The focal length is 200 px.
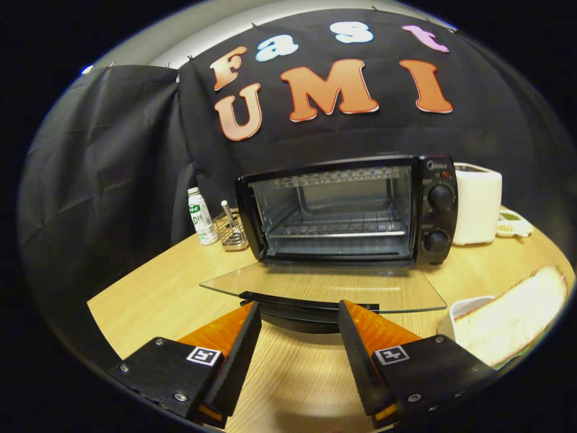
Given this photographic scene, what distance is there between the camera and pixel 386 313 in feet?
0.608

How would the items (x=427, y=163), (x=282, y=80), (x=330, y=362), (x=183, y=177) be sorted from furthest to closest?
1. (x=183, y=177)
2. (x=282, y=80)
3. (x=427, y=163)
4. (x=330, y=362)

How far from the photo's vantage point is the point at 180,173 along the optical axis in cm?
96.7

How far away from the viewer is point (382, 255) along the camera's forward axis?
0.827 ft

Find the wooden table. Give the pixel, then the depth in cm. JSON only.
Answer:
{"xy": [161, 295], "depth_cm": 30.5}

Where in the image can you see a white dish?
(464, 310)

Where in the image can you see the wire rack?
[338,229]

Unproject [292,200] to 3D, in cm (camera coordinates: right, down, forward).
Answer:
(0.9, -4.1, 44.3)

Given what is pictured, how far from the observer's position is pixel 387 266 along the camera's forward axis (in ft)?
0.795

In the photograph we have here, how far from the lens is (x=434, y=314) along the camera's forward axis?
15.3cm

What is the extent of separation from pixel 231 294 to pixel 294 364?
0.171m

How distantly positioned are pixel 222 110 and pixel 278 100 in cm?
31.7

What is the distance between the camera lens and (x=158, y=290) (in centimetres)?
32.8

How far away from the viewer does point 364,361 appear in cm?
5.9

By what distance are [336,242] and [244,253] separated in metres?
0.217

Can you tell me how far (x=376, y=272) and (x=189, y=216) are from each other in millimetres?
1010

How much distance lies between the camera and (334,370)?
0.129 m

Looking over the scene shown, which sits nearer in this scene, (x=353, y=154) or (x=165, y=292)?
(x=165, y=292)

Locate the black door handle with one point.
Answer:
(308,308)

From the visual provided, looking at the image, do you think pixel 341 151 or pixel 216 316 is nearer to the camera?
pixel 216 316

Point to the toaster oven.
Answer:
[347,207]

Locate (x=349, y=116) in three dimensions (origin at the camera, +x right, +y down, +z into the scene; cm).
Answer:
(21.5, -42.1, 61.0)
